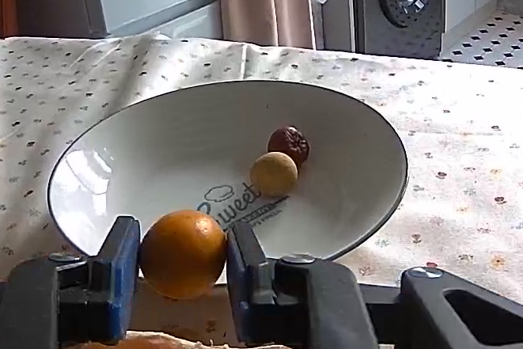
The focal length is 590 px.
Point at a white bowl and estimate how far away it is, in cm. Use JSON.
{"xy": [184, 148], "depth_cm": 40.2}
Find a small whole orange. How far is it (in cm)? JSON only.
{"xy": [184, 248], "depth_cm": 12.1}
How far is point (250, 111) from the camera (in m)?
0.413
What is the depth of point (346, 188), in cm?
33.4
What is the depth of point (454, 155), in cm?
36.6
